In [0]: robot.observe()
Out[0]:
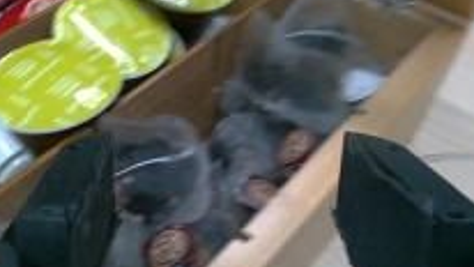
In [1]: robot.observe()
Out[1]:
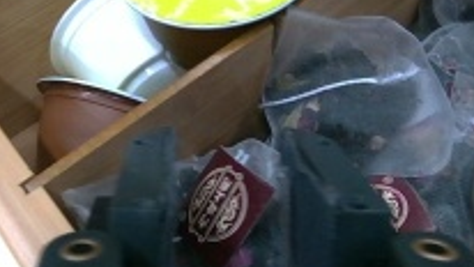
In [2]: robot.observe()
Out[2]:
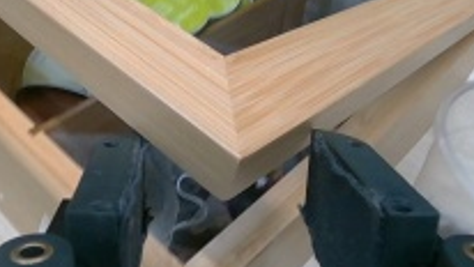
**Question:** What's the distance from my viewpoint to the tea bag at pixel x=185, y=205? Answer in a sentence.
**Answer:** The depth is 181mm.

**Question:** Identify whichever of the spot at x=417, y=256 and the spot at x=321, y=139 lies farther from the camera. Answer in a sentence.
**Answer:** The spot at x=321, y=139, it's more distant.

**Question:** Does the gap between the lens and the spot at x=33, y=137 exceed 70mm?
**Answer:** yes

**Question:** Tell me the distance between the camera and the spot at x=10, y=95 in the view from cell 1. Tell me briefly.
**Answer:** Around 166mm.

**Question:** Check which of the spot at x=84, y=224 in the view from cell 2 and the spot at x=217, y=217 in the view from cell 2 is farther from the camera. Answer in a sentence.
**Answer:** The spot at x=217, y=217 in the view from cell 2 is deeper.

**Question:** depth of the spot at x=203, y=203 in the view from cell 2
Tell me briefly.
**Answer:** Somewhere near 182mm.

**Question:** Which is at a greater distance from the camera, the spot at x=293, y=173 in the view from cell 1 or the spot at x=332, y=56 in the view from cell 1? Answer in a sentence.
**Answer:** The spot at x=332, y=56 in the view from cell 1 lies farther out.

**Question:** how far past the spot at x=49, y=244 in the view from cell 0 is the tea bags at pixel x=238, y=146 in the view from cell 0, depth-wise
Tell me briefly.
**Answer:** Something like 153mm.

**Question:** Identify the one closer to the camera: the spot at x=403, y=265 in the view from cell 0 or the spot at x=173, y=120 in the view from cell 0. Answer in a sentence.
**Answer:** That would be the spot at x=403, y=265 in the view from cell 0.

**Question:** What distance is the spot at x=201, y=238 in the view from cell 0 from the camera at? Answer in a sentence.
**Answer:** That's 170mm.

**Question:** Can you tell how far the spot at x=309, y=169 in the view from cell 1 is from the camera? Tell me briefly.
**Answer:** About 81mm from the camera.

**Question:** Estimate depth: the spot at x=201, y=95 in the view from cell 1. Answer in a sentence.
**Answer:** The spot at x=201, y=95 in the view from cell 1 sits about 122mm away.

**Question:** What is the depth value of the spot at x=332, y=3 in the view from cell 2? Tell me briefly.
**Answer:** Maybe 232mm.

